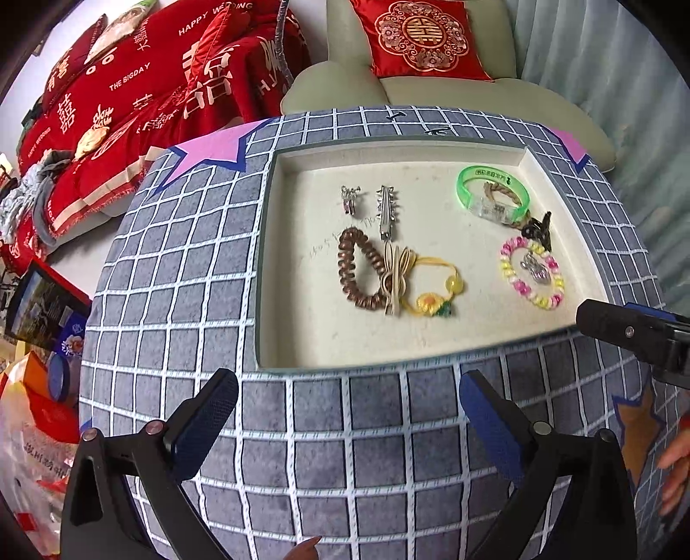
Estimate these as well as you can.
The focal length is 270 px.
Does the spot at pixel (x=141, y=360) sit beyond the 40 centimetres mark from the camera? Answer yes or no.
No
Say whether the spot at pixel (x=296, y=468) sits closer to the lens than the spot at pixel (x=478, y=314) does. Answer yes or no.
Yes
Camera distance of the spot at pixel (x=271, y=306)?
18.3 centimetres
